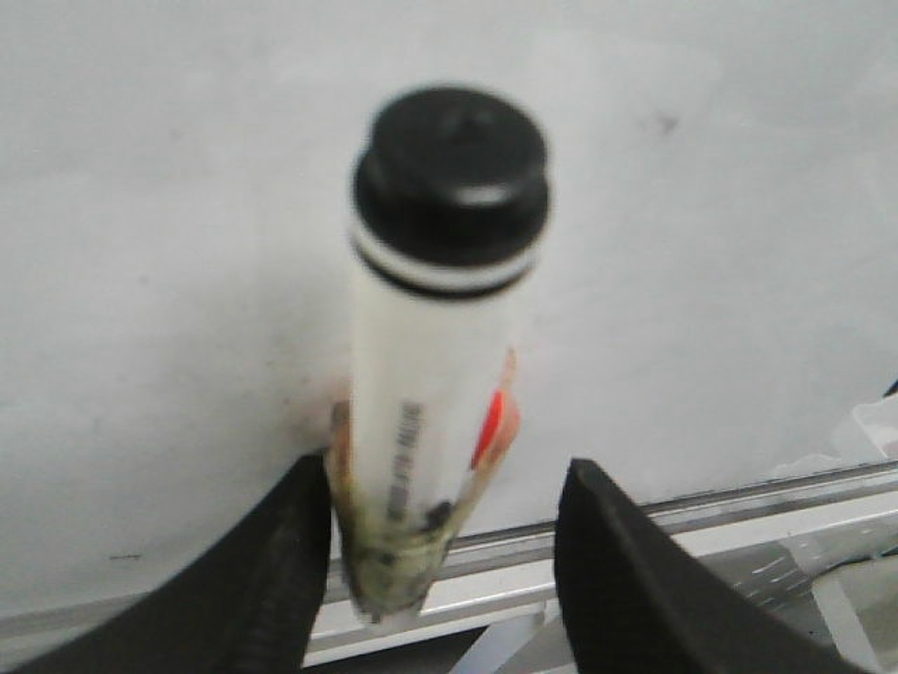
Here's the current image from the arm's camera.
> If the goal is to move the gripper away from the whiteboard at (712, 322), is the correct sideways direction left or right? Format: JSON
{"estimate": "left"}
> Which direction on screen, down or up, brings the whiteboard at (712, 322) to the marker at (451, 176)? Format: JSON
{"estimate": "up"}
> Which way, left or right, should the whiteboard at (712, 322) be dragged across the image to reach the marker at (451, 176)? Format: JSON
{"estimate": "left"}
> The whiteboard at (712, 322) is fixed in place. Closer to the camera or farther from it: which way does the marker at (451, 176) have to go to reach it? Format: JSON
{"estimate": "farther"}
